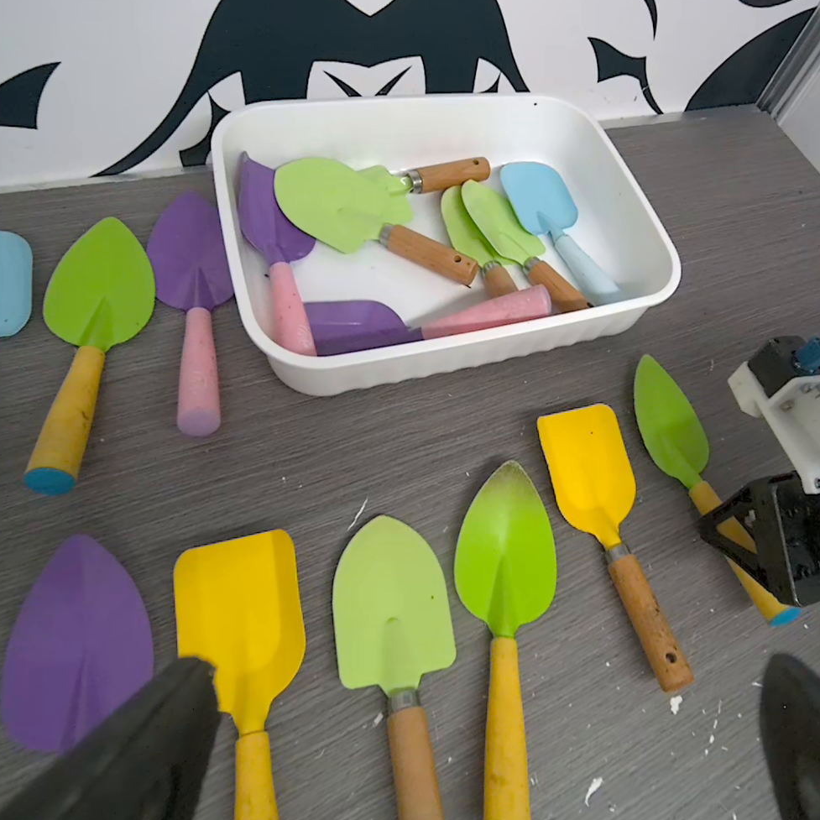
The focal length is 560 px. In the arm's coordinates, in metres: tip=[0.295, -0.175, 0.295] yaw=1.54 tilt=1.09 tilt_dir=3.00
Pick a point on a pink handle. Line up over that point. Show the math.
Pink handle: pixel (198, 366)
Going straight down, the gripper lands at: (377, 764)
Gap right in the picture ≈ -0.146 m
Gap up in the picture ≈ 0.215 m
Picture right, in the arm's axes = (cos(yaw), sin(yaw)) = (cos(1.54), sin(1.54)) = (0.031, 1.000)
Picture up, in the arm's axes = (-sin(yaw), cos(yaw)) = (-1.000, 0.031)
Move = gap right · picture right + gap up · picture up = -0.146 · (0.031, 1.000) + 0.215 · (-1.000, 0.031) = (-0.220, -0.139) m
Target = tip + move = (0.295, -0.175) + (-0.220, -0.139) = (0.075, -0.314) m
Distance to move = √((-0.220)² + (-0.139)²) = 0.260 m
Lined up to begin with (within 0.02 m)? 0.260 ≥ 0.02, so no
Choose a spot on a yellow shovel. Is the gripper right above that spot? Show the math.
Yellow shovel: pixel (237, 597)
Going straight down, the gripper lands at: (377, 764)
Gap right in the picture ≈ -0.089 m
Gap up in the picture ≈ 0.076 m
Picture right, in the arm's axes = (cos(yaw), sin(yaw)) = (cos(1.54), sin(1.54)) = (0.031, 1.000)
Picture up, in the arm's axes = (-sin(yaw), cos(yaw)) = (-1.000, 0.031)
Move = gap right · picture right + gap up · picture up = -0.089 · (0.031, 1.000) + 0.076 · (-1.000, 0.031) = (-0.079, -0.087) m
Target = tip + move = (0.295, -0.175) + (-0.079, -0.087) = (0.216, -0.262) m
Distance to move = √((-0.079)² + (-0.087)²) = 0.118 m
Lined up (within 0.02 m)? 0.118 ≥ 0.02, so no
